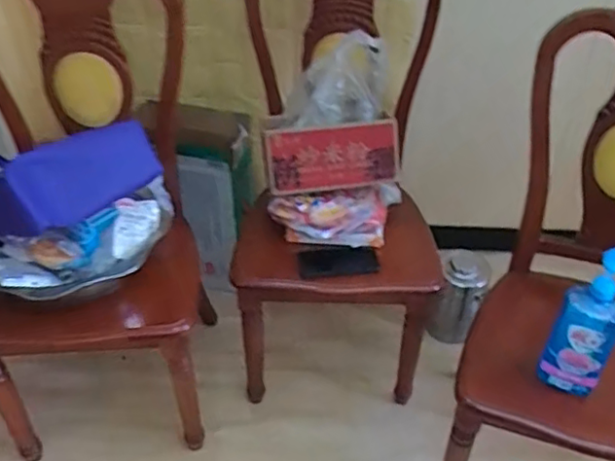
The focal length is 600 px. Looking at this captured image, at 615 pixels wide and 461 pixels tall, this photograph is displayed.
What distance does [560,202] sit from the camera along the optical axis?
1217 millimetres

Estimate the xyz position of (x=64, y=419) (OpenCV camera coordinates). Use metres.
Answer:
(-0.566, 0.442, 1.443)

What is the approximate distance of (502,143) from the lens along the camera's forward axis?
1.892 m

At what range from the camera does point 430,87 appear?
1.891 m

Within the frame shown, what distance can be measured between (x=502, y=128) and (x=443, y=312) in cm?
67.9

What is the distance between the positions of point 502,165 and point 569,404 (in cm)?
96.8

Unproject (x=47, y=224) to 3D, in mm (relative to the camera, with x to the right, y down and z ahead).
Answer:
(-423, -10, 1007)

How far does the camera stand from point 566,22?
3.353 feet

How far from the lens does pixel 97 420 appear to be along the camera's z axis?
1449 mm

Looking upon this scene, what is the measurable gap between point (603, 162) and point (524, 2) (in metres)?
0.747

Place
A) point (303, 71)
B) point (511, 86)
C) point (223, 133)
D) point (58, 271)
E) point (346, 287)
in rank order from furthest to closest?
point (511, 86) > point (223, 133) > point (303, 71) > point (346, 287) > point (58, 271)

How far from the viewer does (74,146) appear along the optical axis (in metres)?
0.954

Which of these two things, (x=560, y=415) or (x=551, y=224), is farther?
(x=551, y=224)

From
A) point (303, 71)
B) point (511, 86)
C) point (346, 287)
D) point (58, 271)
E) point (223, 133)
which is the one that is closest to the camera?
point (58, 271)

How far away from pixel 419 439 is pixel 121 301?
0.745m

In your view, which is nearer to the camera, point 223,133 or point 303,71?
point 303,71

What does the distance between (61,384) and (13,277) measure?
567mm

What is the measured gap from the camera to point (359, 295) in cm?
122.8

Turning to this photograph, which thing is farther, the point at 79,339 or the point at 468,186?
the point at 468,186

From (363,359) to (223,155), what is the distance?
0.637 metres

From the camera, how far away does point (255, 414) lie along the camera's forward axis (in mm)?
1463

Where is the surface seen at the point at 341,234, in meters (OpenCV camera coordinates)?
(0.071, 0.009, 1.272)

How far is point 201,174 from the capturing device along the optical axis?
59.85 inches
